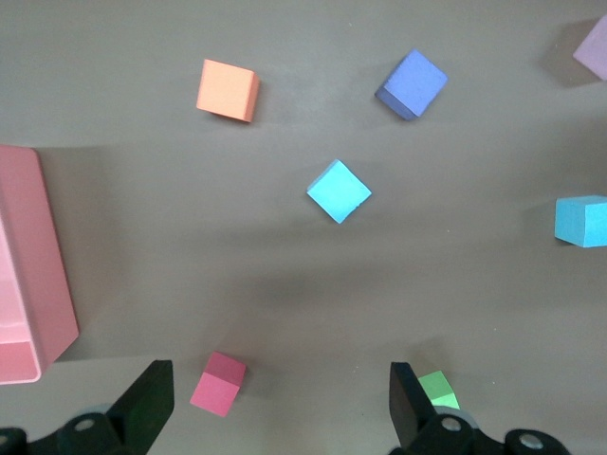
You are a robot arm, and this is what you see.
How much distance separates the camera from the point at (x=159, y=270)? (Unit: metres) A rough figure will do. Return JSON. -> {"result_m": 0.56}
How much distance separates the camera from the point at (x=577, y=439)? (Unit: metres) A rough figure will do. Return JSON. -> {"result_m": 0.64}
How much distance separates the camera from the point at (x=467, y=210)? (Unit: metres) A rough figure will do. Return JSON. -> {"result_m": 0.55}
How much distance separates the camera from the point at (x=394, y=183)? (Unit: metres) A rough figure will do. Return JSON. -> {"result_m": 0.54}
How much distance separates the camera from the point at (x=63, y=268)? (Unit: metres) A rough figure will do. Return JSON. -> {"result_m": 0.56}
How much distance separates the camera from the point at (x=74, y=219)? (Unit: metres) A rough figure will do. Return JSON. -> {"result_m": 0.55}
